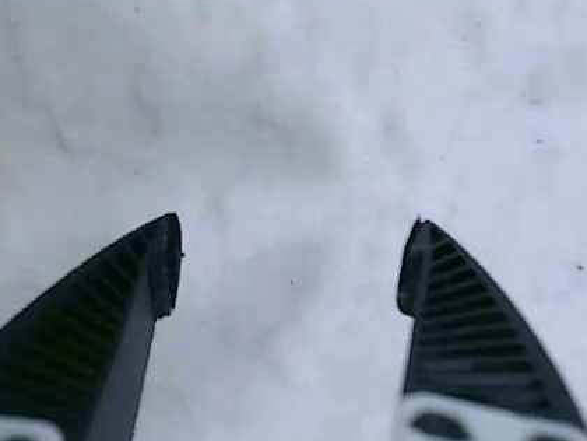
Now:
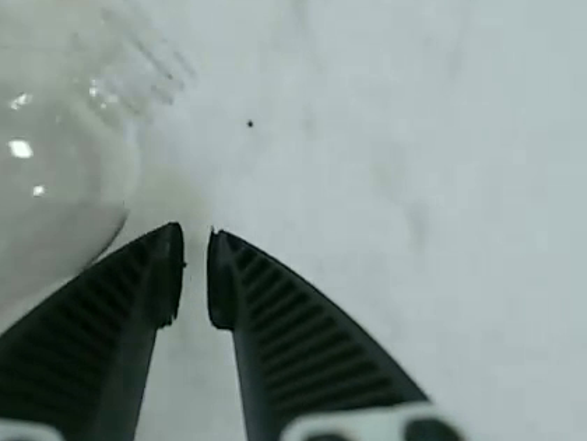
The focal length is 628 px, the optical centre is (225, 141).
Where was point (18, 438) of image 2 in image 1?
on the gripper
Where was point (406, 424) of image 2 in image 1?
on the gripper
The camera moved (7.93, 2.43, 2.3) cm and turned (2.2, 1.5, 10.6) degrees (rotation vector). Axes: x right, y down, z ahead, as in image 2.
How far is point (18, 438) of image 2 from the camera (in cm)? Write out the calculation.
Match in image 1: it moves with the camera, so can't triangulate
Depth ~ 7.4 cm
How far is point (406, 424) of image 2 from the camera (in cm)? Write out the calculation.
Match in image 1: it moves with the camera, so can't triangulate
Depth ~ 7.8 cm
